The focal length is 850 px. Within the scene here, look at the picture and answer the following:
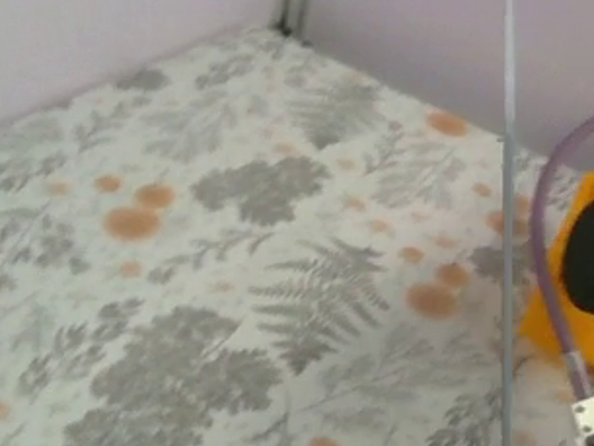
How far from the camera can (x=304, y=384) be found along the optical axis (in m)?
0.583

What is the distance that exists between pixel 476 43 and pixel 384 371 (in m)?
0.481

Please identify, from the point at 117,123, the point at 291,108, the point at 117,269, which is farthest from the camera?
the point at 291,108

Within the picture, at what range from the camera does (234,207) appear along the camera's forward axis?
28.63 inches

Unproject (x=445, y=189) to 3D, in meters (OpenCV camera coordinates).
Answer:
(0.142, -0.031, 0.797)

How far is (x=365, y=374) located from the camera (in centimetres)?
59.5

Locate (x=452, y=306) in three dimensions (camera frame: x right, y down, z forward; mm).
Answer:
(124, 67, 664)

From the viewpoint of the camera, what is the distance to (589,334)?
1.957 ft

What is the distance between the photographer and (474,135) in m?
0.888

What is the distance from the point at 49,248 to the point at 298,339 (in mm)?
191

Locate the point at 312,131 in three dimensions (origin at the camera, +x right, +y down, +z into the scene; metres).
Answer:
(0.018, -0.089, 0.840)

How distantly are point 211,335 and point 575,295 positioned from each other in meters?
0.295

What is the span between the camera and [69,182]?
2.377ft

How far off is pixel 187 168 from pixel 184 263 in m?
0.125

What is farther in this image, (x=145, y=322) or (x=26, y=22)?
(x=26, y=22)

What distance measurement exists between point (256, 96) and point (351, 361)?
36.2cm

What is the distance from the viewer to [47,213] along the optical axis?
0.689 meters

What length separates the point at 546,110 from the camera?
0.924m

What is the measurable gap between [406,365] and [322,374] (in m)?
0.062

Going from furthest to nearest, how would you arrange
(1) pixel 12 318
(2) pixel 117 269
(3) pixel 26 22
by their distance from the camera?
1. (3) pixel 26 22
2. (2) pixel 117 269
3. (1) pixel 12 318

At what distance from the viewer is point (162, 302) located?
0.628 m

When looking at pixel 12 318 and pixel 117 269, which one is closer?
pixel 12 318
